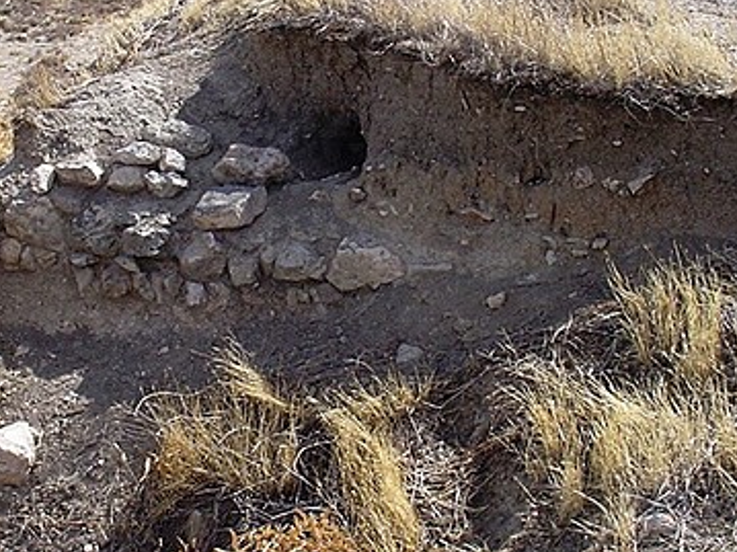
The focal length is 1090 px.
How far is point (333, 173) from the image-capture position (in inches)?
263

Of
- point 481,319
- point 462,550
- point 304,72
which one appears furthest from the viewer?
point 304,72

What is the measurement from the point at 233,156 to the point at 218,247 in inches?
24.8

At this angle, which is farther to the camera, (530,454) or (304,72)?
(304,72)

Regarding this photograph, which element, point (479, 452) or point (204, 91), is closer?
point (479, 452)

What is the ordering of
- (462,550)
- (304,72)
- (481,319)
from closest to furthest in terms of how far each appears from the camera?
(462,550) < (481,319) < (304,72)

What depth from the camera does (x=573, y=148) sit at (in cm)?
582

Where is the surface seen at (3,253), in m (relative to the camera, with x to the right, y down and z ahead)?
(-2.11, -0.13, 6.11)

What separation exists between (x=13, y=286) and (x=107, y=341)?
27.4 inches

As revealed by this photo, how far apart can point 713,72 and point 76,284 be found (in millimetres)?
3547

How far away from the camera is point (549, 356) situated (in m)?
5.16

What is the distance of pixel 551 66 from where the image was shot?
5827 mm

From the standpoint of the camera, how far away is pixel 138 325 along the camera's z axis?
19.7ft

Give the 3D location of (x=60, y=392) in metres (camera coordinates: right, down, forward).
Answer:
(-1.62, 0.62, 5.64)

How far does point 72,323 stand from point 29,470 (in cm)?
103

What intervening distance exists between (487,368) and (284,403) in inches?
38.4

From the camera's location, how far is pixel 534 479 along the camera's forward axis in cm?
468

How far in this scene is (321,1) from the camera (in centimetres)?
673

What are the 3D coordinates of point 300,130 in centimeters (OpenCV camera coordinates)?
(-43, -91, 675)

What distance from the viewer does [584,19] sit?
6.41 meters

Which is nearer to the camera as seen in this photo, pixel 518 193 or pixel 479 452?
pixel 479 452

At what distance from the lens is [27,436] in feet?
17.5

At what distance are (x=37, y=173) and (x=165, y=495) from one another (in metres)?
2.23
